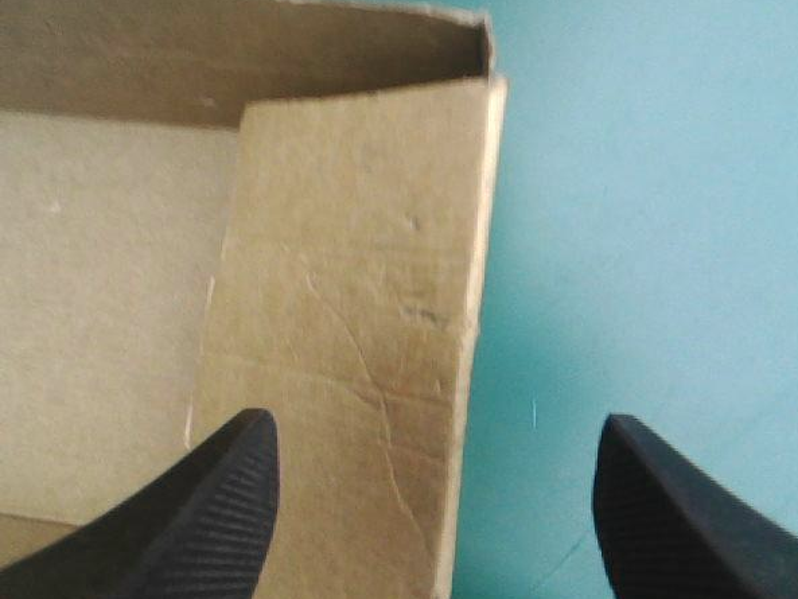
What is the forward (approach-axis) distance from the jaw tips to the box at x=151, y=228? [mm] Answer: 155 mm
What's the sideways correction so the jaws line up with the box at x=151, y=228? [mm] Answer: left 113 mm
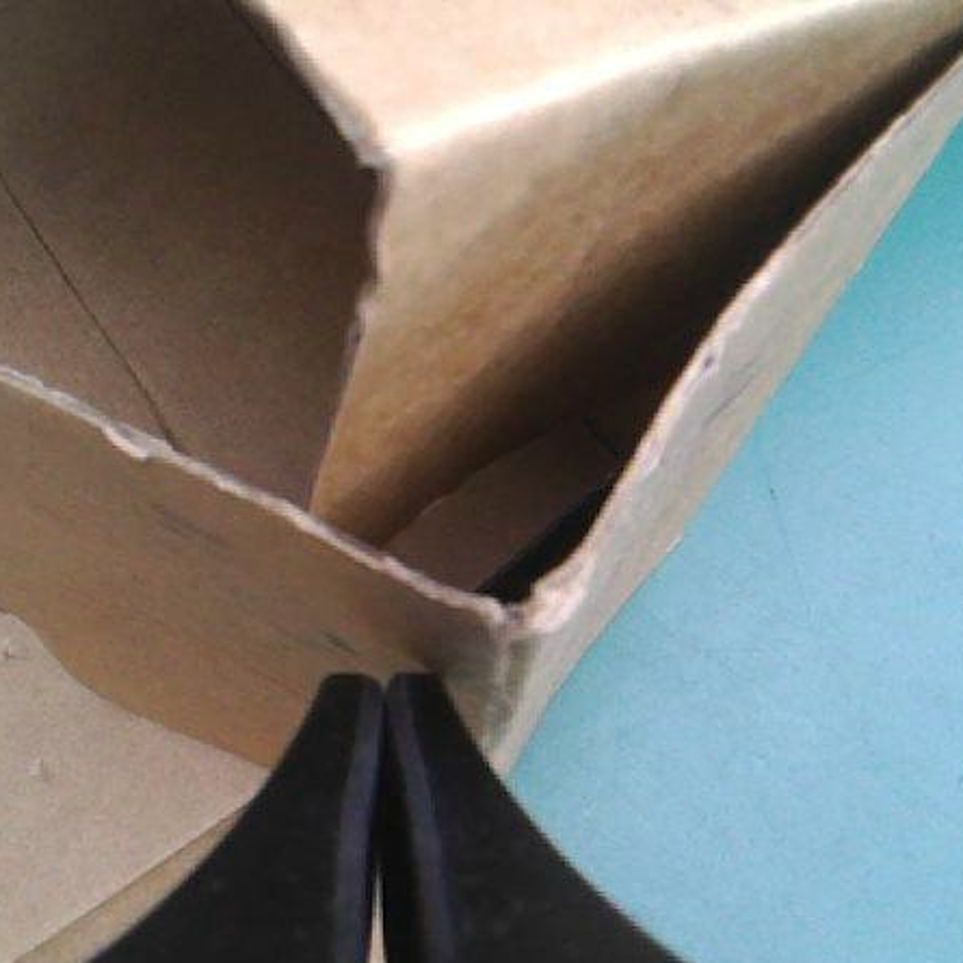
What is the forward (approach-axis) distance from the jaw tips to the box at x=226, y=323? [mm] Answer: 181 mm
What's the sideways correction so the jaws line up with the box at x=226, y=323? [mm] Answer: left 41 mm
